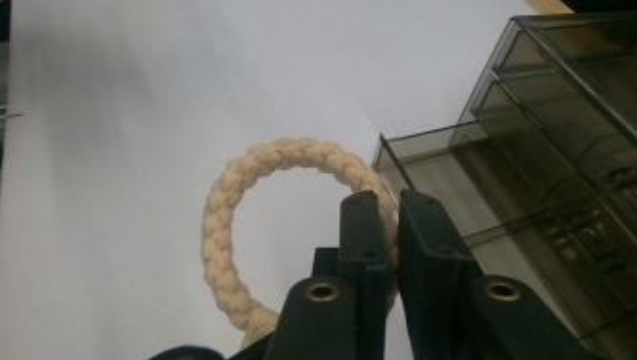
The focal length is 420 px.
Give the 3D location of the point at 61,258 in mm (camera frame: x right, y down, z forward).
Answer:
(-129, 40, 214)

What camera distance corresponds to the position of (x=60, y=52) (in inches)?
12.35

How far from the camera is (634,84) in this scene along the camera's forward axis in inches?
10.59

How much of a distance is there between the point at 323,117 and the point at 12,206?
195 millimetres

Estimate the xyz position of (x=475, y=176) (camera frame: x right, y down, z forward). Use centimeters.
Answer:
(10.9, -0.3, 28.1)

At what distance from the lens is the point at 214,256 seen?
9.1 cm

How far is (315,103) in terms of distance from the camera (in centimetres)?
31.7

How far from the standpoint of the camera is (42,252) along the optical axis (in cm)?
21.5

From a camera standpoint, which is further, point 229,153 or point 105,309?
point 229,153

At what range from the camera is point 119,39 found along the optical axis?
13.11 inches

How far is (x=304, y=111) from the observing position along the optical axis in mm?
310

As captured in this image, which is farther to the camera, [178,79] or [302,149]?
[178,79]

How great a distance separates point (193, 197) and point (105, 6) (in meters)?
0.214

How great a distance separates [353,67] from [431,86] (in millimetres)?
69

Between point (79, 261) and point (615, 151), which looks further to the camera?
point (79, 261)

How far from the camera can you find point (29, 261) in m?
0.211

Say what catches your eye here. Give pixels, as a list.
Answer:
- braided rope ring (254, 193)

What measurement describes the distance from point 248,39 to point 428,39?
0.171m
